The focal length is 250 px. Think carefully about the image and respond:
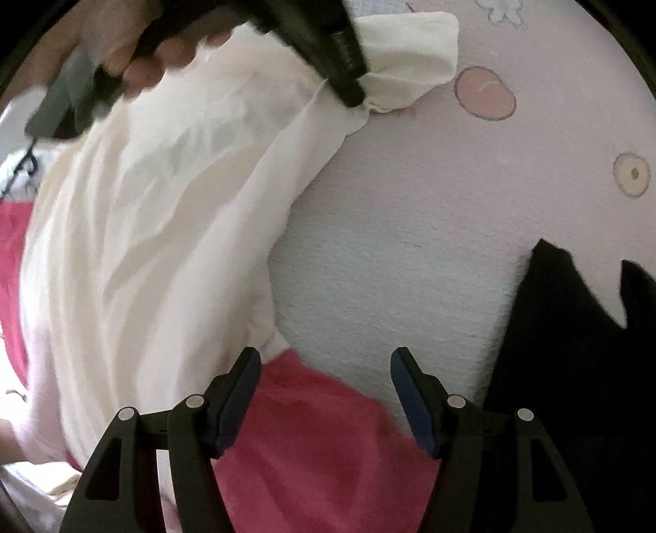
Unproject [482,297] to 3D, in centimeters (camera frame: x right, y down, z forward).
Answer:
(8.9, 1.1, 12.4)

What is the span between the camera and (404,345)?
5.04 inches

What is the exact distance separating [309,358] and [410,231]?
9.2cm

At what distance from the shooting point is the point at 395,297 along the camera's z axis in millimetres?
134

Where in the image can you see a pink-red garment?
(312, 443)

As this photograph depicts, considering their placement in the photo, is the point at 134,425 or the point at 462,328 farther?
the point at 462,328

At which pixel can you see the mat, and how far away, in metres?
[410, 246], 0.138 metres

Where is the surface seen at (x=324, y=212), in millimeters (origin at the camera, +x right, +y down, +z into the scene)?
(-1, -40, 150)

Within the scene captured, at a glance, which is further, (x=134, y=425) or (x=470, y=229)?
(x=470, y=229)

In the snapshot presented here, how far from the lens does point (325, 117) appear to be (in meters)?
0.147

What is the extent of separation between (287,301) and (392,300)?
0.059m

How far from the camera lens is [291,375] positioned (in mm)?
132

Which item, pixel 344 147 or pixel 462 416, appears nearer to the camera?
pixel 462 416

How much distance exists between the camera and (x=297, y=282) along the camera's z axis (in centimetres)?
14.5

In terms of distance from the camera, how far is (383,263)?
0.139 m

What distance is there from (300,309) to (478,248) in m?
0.112

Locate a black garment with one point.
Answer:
[582, 369]

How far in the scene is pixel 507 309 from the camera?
0.119m

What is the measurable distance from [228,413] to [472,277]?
138 mm

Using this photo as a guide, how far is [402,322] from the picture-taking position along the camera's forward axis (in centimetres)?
13.1
